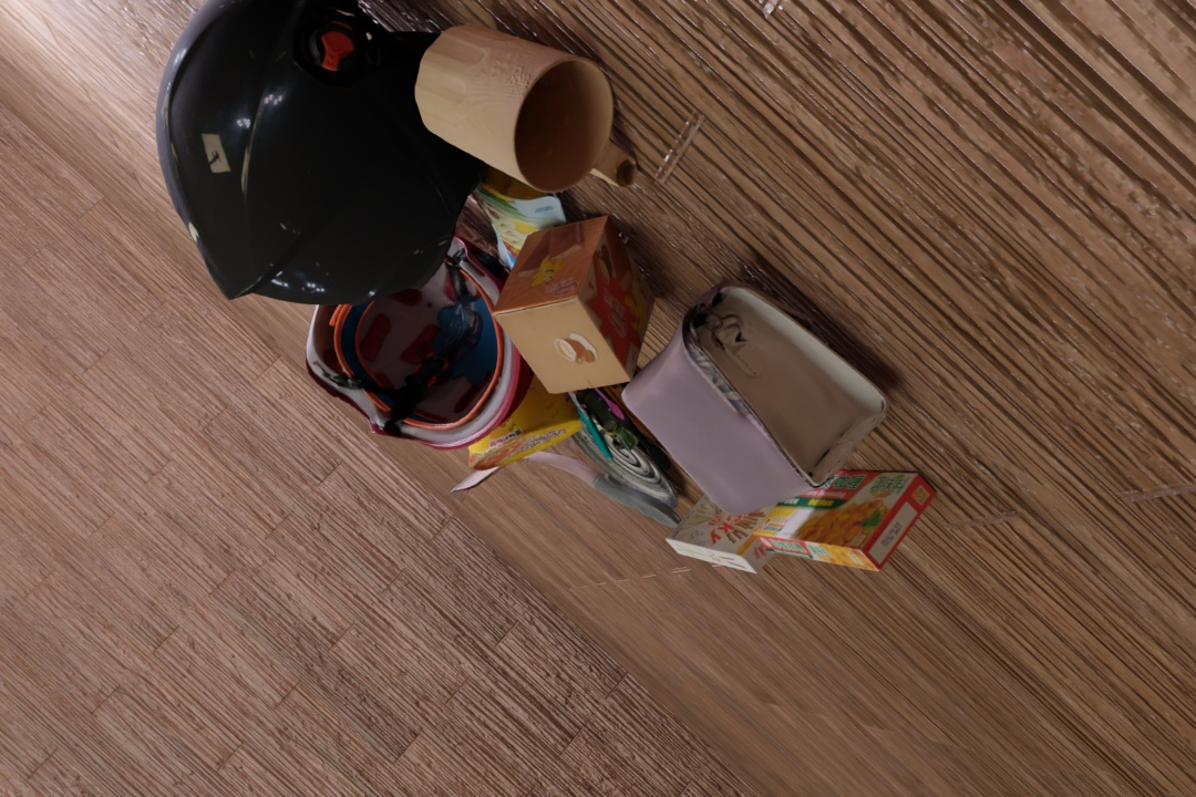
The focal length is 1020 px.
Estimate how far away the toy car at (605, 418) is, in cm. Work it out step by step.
Edges: (586, 389), (629, 448)
Physical span ≈ 7.8 cm
Span in the image = √((629 - 586)² + (448 - 389)²) = 73 px
Distance from the camera = focal length · physical span / span in the image = 1020 · 7.8 / 73 = 109.0 cm
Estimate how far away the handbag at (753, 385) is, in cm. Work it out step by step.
Edges: (672, 336), (834, 476)
Physical span ≈ 15.5 cm
Span in the image = √((834 - 672)² + (476 - 336)²) = 214 px
Distance from the camera = focal length · physical span / span in the image = 1020 · 15.5 / 214 = 73.9 cm
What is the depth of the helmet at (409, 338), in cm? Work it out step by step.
Edges: (310, 374), (501, 279)
Physical span ≈ 21.1 cm
Span in the image = √((501 - 310)² + (374 - 279)²) = 213 px
Distance from the camera = focal length · physical span / span in the image = 1020 · 21.1 / 213 = 101.0 cm
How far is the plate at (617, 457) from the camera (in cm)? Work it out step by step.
Edges: (570, 396), (675, 507)
Physical span ≈ 18.0 cm
Span in the image = √((675 - 570)² + (507 - 396)²) = 153 px
Distance from the camera = focal length · physical span / span in the image = 1020 · 18.0 / 153 = 120.0 cm
